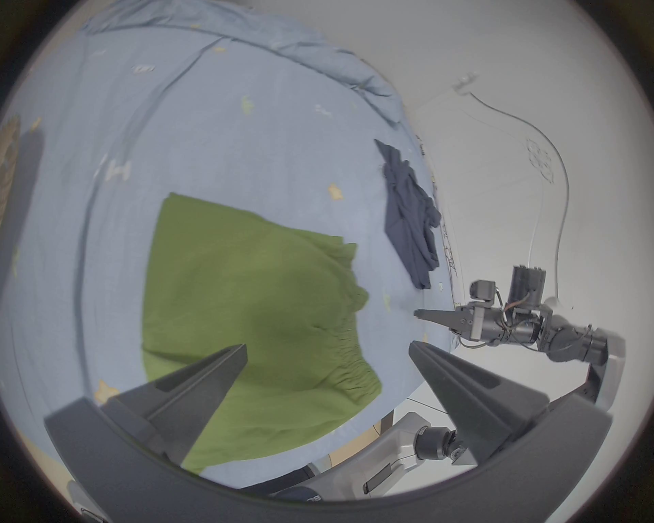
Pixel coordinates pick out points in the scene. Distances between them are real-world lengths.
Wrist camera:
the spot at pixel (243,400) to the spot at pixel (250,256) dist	14.6 cm
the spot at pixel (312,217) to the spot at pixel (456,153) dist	94.6 cm
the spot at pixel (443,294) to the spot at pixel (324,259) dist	56.9 cm
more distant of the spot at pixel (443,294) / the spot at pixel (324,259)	the spot at pixel (443,294)
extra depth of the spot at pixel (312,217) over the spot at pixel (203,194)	9.5 cm
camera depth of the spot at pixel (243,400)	13.3 cm
